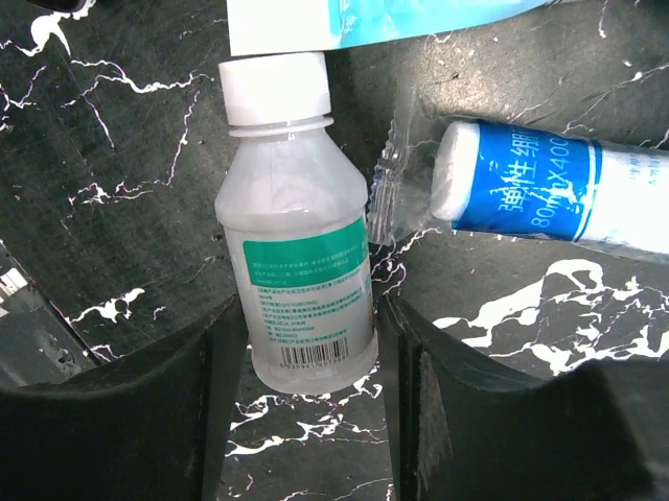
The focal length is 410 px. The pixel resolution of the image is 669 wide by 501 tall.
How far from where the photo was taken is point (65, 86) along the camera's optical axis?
0.14 metres

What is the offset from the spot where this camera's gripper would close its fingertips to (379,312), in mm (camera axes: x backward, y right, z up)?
(13, 23, -3)

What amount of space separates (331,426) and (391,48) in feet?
0.53

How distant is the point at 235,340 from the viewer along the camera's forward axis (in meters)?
0.12

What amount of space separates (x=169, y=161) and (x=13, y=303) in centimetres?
10.9

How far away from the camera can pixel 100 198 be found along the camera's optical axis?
0.16 m

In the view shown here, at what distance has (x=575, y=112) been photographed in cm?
12.9

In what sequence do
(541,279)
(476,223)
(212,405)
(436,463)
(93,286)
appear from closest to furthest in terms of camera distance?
(436,463) < (212,405) < (476,223) < (541,279) < (93,286)

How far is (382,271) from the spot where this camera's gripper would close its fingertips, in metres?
0.03

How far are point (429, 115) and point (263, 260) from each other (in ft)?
0.23

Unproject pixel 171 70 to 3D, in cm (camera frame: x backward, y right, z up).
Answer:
(-13.5, -5.4, 6.1)

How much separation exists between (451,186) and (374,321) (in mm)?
57

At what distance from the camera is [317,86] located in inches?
4.17

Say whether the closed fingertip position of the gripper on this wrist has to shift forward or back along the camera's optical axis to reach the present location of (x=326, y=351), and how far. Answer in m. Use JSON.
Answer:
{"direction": "back", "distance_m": 0.025}

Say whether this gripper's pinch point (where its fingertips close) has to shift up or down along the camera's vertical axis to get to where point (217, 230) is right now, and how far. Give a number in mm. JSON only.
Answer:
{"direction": "up", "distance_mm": 26}

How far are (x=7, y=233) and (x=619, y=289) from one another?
0.24 metres

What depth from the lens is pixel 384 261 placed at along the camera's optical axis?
157 mm

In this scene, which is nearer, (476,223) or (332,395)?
(476,223)

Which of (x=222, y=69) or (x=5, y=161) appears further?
(x=5, y=161)

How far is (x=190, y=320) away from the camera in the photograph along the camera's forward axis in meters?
0.18

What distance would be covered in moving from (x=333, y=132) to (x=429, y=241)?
0.05 metres

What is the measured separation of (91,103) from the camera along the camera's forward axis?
14.2 cm

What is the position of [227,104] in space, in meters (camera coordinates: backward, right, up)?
(-0.109, -0.029, 0.040)

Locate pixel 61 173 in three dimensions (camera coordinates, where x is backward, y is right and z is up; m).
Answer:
(-0.154, -0.104, 0.031)

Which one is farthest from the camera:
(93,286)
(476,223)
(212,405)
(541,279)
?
(93,286)

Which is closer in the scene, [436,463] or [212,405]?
[436,463]

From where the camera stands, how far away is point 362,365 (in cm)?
13.4
